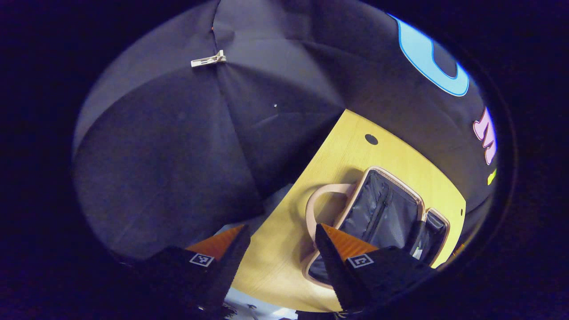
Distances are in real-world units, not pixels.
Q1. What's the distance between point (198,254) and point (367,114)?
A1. approx. 662 mm

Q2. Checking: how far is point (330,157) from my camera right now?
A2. approx. 383 mm

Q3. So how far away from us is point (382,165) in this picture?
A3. approx. 379 mm

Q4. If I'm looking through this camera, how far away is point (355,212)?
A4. approx. 230 mm

